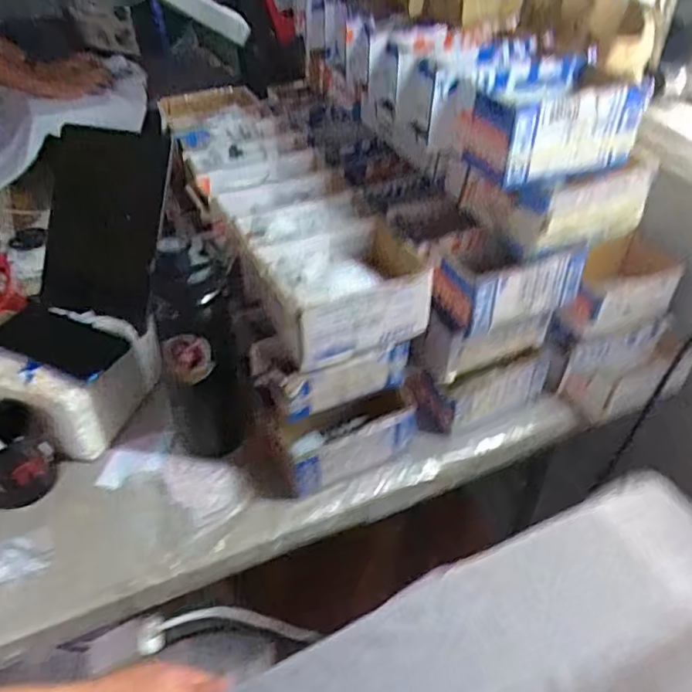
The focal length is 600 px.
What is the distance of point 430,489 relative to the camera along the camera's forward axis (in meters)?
0.751

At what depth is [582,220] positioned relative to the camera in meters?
0.645

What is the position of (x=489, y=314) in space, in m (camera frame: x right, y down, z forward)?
(0.157, -0.034, 0.663)

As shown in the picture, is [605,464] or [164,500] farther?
[605,464]

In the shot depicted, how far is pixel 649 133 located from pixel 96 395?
730mm

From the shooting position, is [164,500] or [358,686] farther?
[164,500]

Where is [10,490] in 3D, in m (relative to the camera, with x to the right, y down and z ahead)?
(-0.385, 0.165, 0.693)

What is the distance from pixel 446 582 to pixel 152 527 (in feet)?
1.176

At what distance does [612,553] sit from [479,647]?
0.144 m

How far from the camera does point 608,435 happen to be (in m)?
0.850

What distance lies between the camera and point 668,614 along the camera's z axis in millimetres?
469

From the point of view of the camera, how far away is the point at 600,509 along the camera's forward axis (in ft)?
1.778

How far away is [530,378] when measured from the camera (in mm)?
800

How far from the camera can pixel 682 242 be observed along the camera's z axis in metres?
0.790

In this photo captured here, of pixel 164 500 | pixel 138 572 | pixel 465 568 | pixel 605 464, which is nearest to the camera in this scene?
pixel 465 568

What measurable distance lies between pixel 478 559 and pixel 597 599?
95 millimetres

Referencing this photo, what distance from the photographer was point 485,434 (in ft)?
2.532

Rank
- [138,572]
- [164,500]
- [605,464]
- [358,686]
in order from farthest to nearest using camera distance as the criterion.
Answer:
[605,464]
[164,500]
[138,572]
[358,686]

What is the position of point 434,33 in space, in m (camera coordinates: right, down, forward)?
(0.107, -0.377, 0.729)

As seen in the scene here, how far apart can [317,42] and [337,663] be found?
83.4cm

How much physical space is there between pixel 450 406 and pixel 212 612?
1.259 ft

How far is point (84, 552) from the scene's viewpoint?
0.668 meters

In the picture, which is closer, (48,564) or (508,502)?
(48,564)
